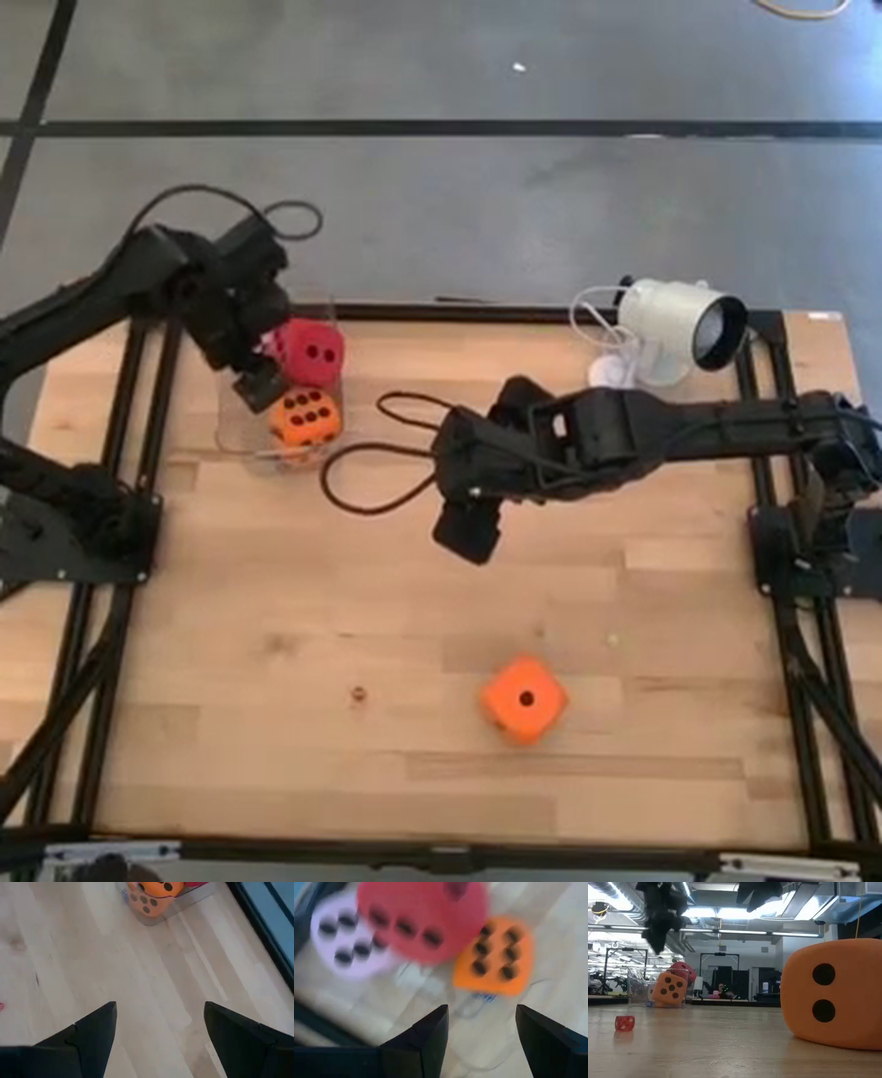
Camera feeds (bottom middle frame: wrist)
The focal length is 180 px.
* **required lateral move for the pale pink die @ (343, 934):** left
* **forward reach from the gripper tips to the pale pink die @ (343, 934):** 0.09 m
